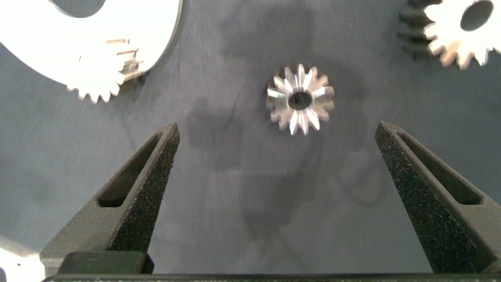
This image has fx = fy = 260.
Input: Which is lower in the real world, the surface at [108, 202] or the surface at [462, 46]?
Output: The surface at [462, 46]
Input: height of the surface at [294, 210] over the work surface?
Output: Approx. 0.000 meters
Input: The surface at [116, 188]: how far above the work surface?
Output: Approx. 0.114 meters
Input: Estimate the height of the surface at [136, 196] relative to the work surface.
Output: Approx. 0.118 meters
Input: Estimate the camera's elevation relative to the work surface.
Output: Approx. 0.181 meters
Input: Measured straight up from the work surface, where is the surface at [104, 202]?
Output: Approx. 0.120 meters
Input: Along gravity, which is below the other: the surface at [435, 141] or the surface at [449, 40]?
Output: The surface at [435, 141]
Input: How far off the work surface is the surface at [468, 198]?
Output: Approx. 0.110 meters
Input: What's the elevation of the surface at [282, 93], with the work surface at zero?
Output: Approx. 0.025 meters
